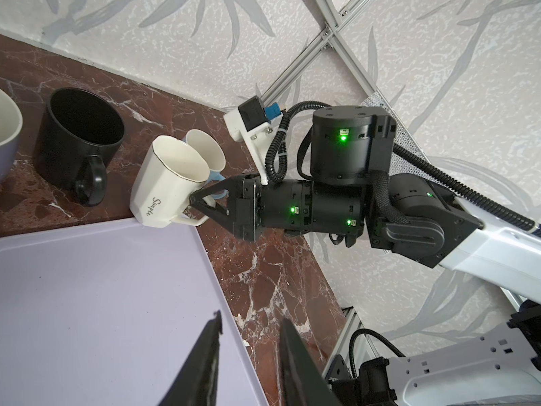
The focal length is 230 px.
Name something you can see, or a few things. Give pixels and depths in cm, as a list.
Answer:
- white faceted mug [165,183]: 27.2 cm

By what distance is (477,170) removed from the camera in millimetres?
606

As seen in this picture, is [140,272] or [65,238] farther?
[140,272]

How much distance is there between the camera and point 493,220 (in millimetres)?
237

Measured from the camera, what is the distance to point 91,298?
0.249 m

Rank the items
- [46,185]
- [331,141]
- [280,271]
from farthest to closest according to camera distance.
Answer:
[280,271] → [46,185] → [331,141]

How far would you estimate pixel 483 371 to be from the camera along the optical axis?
329 mm

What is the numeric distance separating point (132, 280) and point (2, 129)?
210 mm

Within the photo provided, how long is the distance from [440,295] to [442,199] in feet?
1.845

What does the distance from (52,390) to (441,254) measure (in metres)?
0.391

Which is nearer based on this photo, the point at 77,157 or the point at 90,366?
the point at 90,366

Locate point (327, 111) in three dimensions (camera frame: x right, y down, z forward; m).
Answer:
(0.054, -0.084, 0.229)

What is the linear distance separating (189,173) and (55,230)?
175mm

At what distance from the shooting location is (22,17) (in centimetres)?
33.2

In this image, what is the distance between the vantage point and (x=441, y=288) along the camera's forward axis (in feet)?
2.150

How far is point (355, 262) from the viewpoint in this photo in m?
0.758

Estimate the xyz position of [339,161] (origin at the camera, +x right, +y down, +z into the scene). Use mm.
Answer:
(62, -36, 217)

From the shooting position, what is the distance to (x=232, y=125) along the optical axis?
25.9 centimetres
